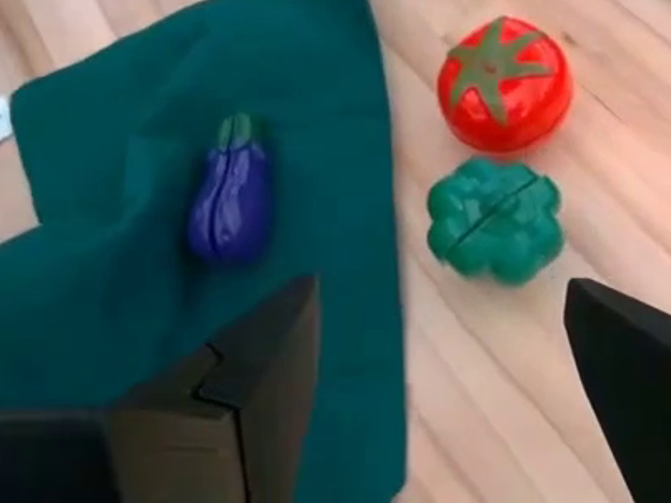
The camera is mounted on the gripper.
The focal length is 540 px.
If every pixel's x is replaced by the image width minus x, which side of the purple eggplant seen at (230, 222) does the tomato seen at (503, 87) land on, right or left? -> left
After a 90-degree clockwise rotation of the image, is the green pepper seen at (493, 202) positioned below or above the purple eggplant seen at (230, 222)? -> below
Assuming x increases rightward, does the tomato seen at (503, 87) have a smaller x-coordinate than the image's centre pixel? -> no
The green pepper seen at (493, 202) lands on which side, left or right, if the image is flipped side-to-side? -> left
